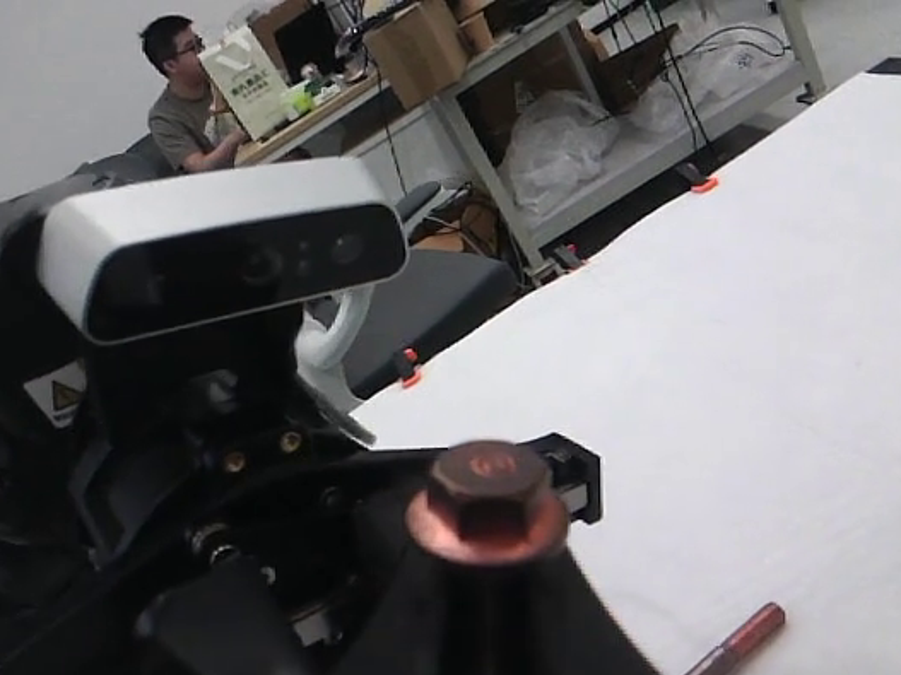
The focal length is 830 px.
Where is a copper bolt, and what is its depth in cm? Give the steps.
Position in the image: (488, 508)
Endpoints: (488, 441), (488, 564)
Size in pixels = 564 - 441 = 123 px
Real size: about 1.4 cm
Distance from the camera = focal length * real size / size in pixels = 830 * 1.4 / 123 = 9.4 cm
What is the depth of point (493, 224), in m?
2.431
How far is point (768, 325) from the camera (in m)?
0.495
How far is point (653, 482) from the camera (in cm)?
43.7
